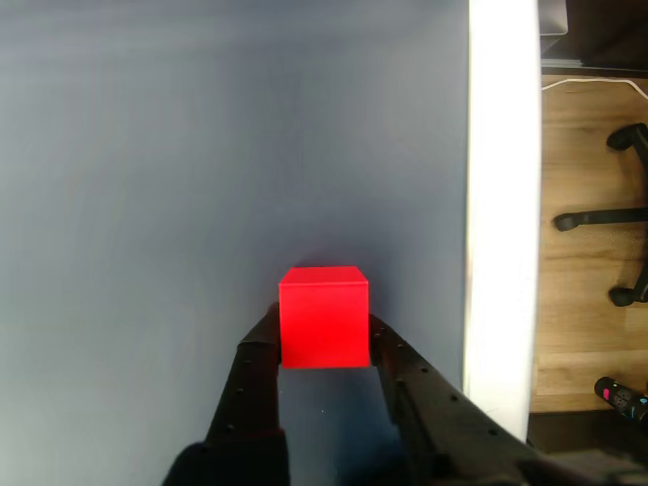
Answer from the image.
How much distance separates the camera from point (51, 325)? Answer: It's 15.6 cm away.
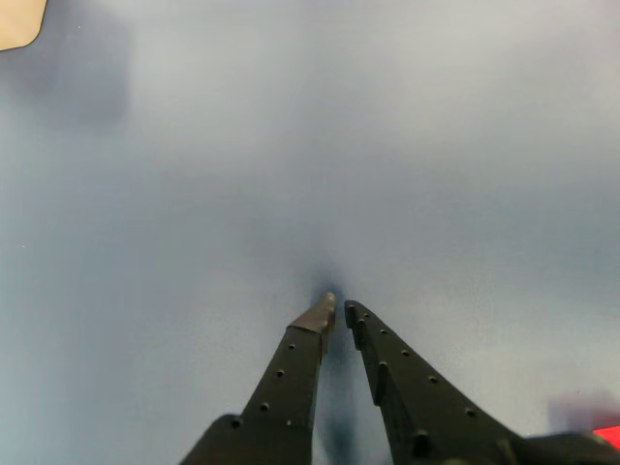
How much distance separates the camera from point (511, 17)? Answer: It's 13.5 cm away.
